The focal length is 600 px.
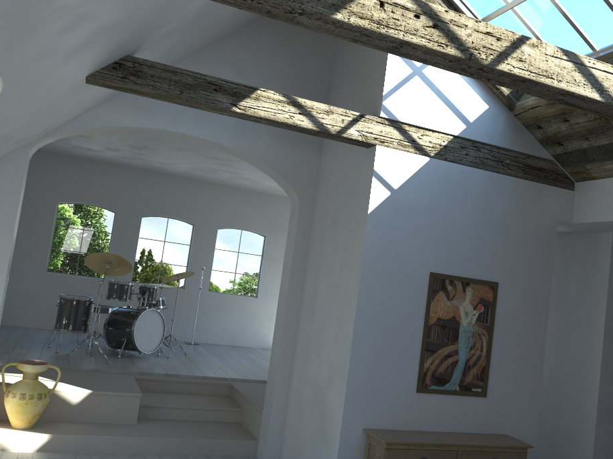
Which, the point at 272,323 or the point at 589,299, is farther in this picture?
the point at 272,323

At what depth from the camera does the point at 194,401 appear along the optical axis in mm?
6944

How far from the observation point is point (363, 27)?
9.46 feet

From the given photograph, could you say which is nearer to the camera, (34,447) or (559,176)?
(34,447)

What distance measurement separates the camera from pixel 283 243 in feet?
37.9

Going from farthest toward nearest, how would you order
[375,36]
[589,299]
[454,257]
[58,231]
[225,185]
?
[225,185] > [58,231] > [589,299] > [454,257] > [375,36]

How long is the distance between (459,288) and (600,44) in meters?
2.30

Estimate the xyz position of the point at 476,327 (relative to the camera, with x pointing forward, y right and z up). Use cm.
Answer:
(540, 154, -89)

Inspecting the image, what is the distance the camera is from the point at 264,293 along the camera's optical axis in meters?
11.4

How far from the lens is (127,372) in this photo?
723cm

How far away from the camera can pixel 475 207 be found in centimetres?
544

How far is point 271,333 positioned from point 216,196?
2.80 m

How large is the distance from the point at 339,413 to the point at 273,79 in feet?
11.0

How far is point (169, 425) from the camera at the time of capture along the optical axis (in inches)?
250

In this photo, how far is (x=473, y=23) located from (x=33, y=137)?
381 centimetres

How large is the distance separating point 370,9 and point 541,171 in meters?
3.50

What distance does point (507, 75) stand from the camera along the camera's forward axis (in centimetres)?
322

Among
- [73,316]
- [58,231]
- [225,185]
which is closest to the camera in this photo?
[73,316]

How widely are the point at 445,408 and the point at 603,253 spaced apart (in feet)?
7.89

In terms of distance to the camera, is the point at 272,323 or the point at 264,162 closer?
the point at 264,162

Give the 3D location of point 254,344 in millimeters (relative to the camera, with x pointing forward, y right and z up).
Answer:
(11276, -985, -2160)

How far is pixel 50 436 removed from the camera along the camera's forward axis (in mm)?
5514

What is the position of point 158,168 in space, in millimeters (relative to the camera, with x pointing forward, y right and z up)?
(10333, -2552, 1046)
